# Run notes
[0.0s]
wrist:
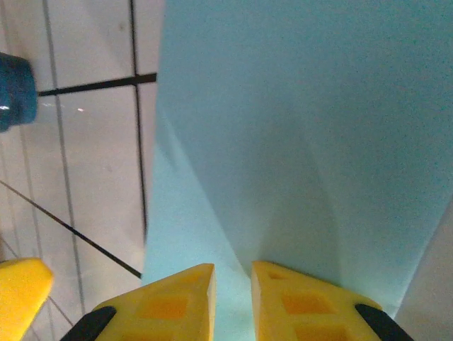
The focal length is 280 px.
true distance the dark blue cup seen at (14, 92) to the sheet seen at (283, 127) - 215 millimetres
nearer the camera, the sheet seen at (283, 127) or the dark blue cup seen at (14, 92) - the sheet
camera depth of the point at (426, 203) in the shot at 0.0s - 60 millimetres
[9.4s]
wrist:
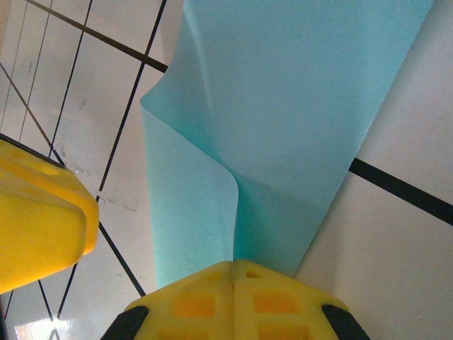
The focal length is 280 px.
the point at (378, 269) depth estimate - 71 millimetres
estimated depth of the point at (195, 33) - 125 millimetres
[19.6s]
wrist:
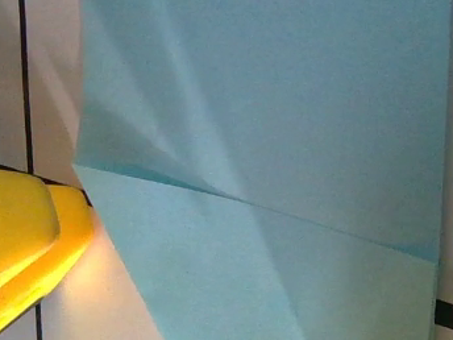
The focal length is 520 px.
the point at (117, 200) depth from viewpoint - 136 millimetres
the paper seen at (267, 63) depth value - 97 millimetres
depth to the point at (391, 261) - 81 millimetres
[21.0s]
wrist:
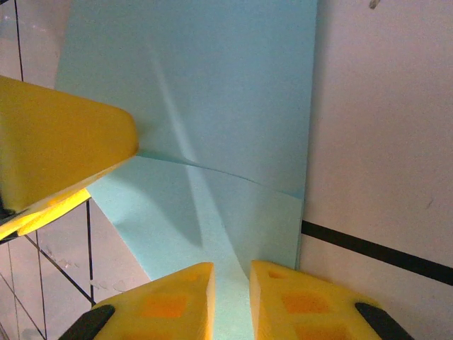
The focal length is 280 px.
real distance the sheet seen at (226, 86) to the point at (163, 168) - 44 millimetres
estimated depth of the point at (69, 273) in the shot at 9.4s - 194 millimetres
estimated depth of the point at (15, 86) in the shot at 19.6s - 172 millimetres
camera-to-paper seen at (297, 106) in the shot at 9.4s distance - 89 millimetres
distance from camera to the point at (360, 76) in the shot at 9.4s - 77 millimetres
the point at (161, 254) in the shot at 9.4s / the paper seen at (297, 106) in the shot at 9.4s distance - 88 millimetres
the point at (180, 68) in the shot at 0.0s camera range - 104 millimetres
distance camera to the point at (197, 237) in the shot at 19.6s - 115 millimetres
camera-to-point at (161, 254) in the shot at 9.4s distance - 128 millimetres
